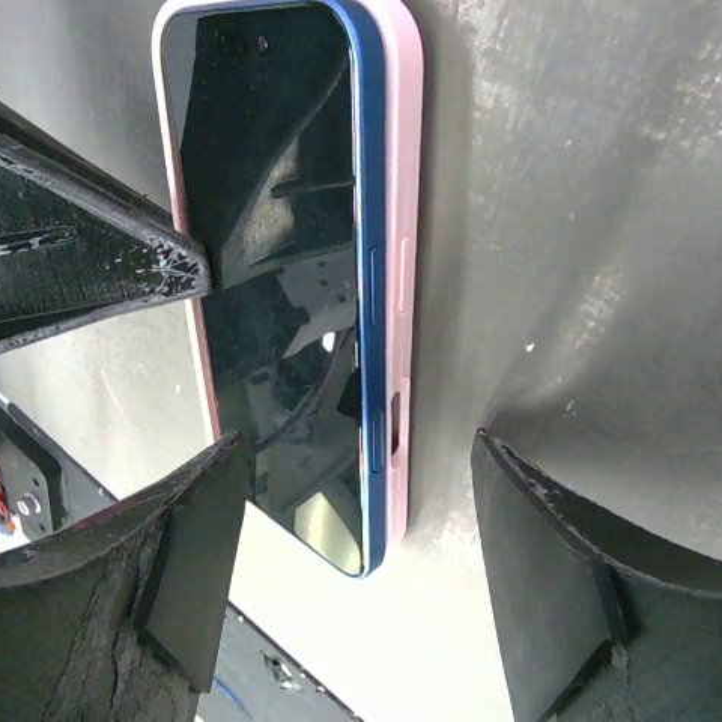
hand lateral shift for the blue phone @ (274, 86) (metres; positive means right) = -0.02
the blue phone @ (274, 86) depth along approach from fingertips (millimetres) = 48
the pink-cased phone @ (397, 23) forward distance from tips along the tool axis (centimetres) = 4
